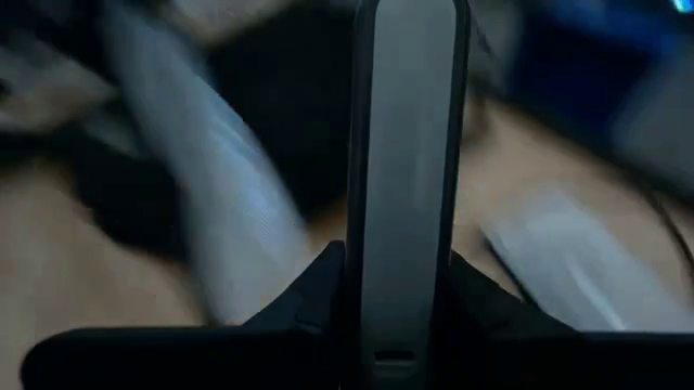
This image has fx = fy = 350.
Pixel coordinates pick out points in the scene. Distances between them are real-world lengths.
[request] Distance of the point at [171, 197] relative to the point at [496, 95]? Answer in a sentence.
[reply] Taking depth into account, the point at [496, 95] and the point at [171, 197] are 43.4 cm apart.
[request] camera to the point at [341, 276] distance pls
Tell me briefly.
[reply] The point at [341, 276] is at a depth of 8.0 cm.
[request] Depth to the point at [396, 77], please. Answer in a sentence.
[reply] In camera coordinates, the point at [396, 77] has a depth of 6.7 cm.
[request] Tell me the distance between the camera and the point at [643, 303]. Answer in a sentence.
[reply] Along the camera's viewing axis, the point at [643, 303] is 31.5 cm out.
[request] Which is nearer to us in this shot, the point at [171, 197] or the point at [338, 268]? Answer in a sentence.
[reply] Of the point at [171, 197] and the point at [338, 268], the lower depth value goes to the point at [338, 268].
